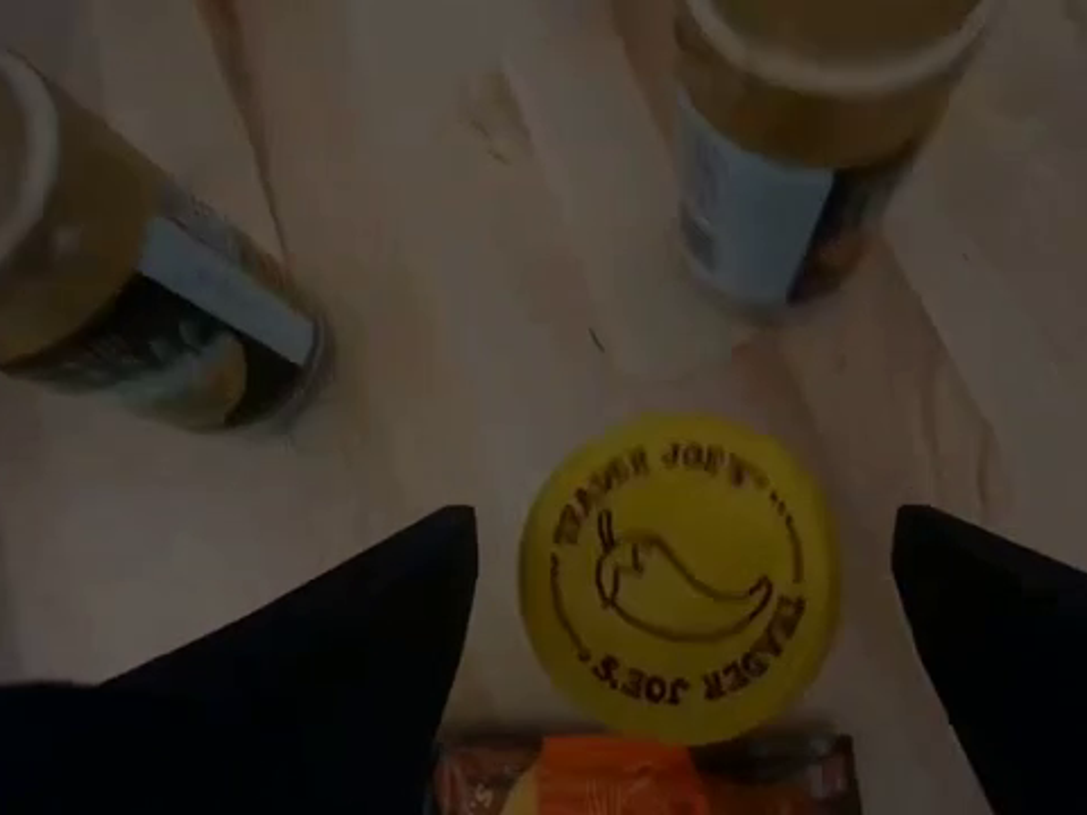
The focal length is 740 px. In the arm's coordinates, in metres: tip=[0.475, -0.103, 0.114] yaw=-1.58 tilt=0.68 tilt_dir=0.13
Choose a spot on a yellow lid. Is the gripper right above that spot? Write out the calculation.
Yellow lid: pixel (680, 587)
Spot straight below the gripper: (695, 542)
Error right in the picture: about -0.002 m
Error up in the picture: about -0.007 m
Picture right, in the arm's axes = (cos(yaw), sin(yaw)) = (cos(-1.58), sin(-1.58)) = (-0.009, -1.000)
Picture up, in the arm's axes = (-sin(yaw), cos(yaw)) = (1.000, -0.009)
Move = error right * picture right + error up * picture up = -0.002 * (-0.009, -1.000) + (-0.007) * (1.000, -0.009) = (-0.007, 0.002) m
Target = tip + move = (0.475, -0.103) + (-0.007, 0.002) = (0.468, -0.101) m
Distance to move = sqrt((-0.007)^2 + 0.002^2) = 0.007 m
Lined up (within 0.02 m)? 0.007 < 0.02, so yes
